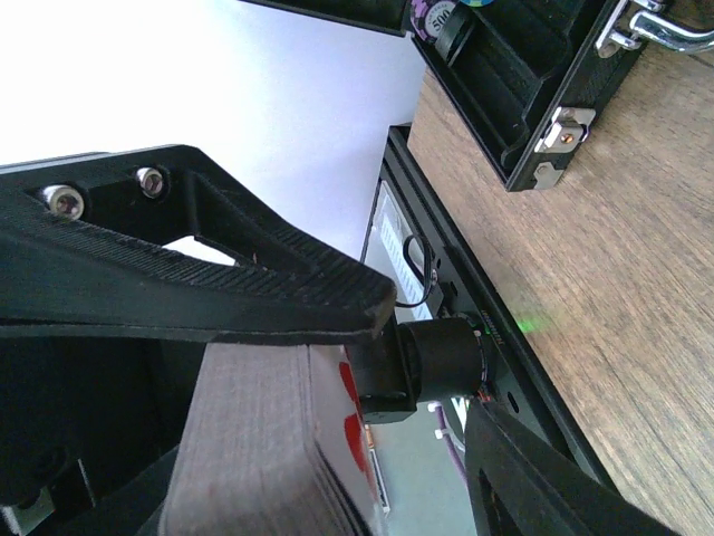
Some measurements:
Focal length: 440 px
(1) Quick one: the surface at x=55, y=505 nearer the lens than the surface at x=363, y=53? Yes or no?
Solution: yes
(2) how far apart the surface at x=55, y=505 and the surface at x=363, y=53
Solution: 46.1cm
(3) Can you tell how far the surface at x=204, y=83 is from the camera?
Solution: 45.0cm
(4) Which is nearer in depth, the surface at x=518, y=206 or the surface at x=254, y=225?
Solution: the surface at x=254, y=225
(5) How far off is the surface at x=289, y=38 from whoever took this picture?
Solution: 43.6cm
